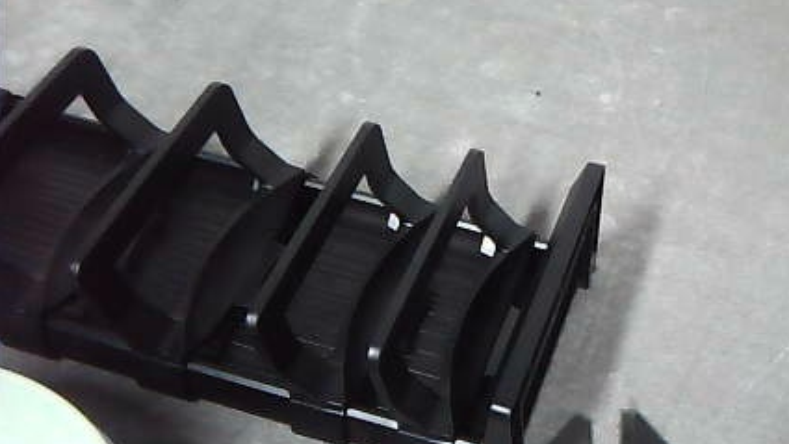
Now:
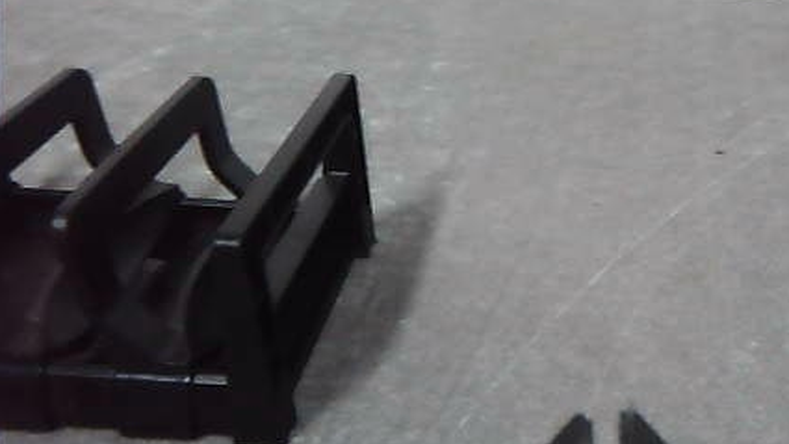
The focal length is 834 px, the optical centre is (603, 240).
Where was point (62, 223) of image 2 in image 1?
[375, 353]
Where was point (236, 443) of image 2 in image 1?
out of view
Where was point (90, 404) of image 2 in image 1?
[377, 437]
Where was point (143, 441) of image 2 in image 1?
out of view
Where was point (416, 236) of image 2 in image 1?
[631, 270]
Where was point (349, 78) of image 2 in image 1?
[599, 172]
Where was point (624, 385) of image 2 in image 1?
out of view
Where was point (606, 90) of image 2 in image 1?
out of view
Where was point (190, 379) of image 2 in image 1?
out of view
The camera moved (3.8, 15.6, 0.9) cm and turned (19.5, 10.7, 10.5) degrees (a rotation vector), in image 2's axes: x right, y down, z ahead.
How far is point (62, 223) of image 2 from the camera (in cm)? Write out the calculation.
Same point in image 1: (375, 353)
Lens distortion: small
With the camera's turn undone = (375, 353) rotated by (-19.5, -10.7, -10.5) degrees = (213, 758)
Shift in y = 758 - 223 = 535 px
Pixels from centre = 758 - 240 = 518 px
Depth = (focal length · move down - pixels from centre · move ahead) / shift = (834 · 15.6 - 518 · 0.9) / 535 = (13010.4 - 466.2) / 535 = 12544.2 / 535 = 23.4 cm
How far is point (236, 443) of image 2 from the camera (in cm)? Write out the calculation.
Same point in image 1: out of view, so can't triangulate
Depth ≈ 26.8 cm
